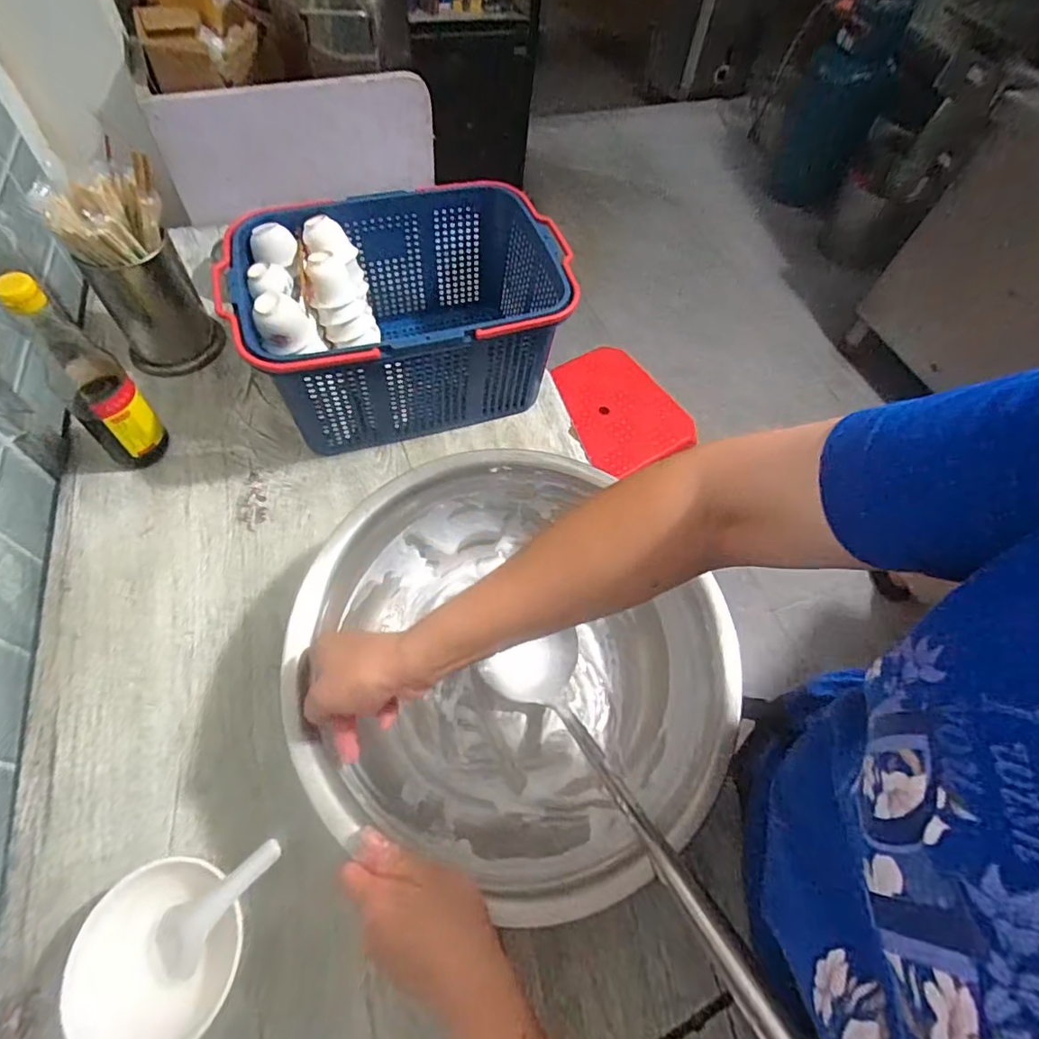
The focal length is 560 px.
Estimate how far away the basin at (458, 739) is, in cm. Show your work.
Edge pixels: (511, 450), (511, 929)
Physical size ≈ 42.6 cm
Size in the image = 929 - 450 = 479 px
Depth = focal length · physical size / size in the image = 560 · 42.6 / 479 = 49.8 cm
